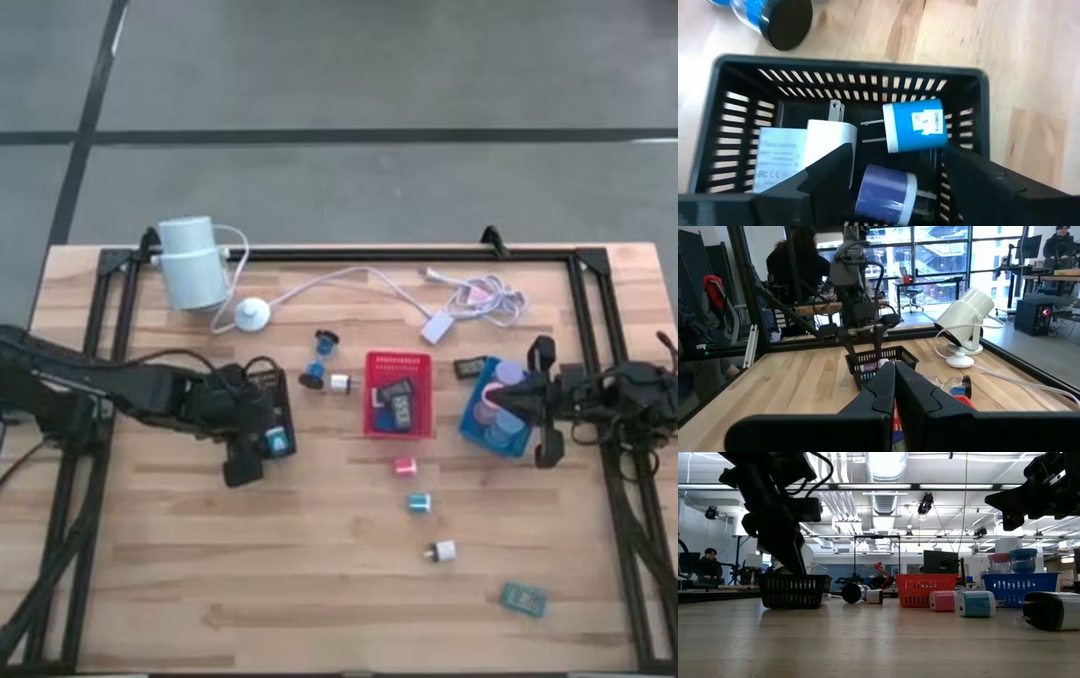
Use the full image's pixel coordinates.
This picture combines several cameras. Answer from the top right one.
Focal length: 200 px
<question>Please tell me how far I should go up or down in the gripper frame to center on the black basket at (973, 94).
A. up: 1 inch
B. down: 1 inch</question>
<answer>A. up: 1 inch</answer>
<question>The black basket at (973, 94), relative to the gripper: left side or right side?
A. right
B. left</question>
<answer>A. right</answer>
